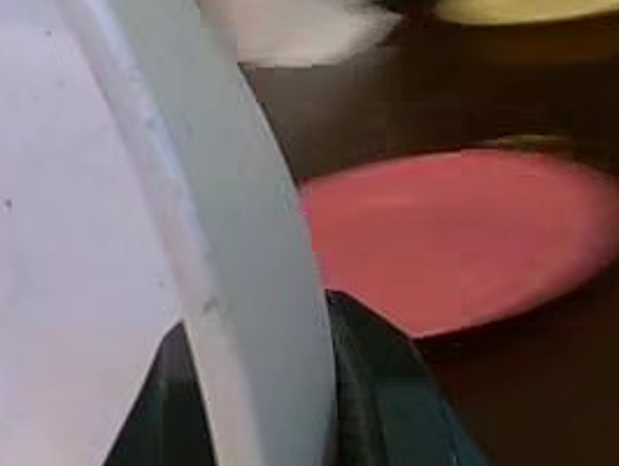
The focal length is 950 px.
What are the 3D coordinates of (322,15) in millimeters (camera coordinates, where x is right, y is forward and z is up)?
(11, 893, 205)

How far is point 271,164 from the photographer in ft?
0.275

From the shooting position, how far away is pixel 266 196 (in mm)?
78

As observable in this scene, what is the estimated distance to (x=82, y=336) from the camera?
0.429 feet

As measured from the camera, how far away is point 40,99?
0.411ft

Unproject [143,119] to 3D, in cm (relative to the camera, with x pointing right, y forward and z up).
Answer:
(-1.0, 5.8, 0.7)

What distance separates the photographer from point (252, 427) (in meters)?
0.063

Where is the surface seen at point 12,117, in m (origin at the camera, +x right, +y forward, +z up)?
(-0.042, 0.129, 0.016)

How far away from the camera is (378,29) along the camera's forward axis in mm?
891

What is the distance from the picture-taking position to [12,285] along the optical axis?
0.449 feet

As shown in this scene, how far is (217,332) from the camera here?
2.40 inches

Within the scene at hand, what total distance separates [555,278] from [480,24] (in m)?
0.464

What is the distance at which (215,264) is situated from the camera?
61mm
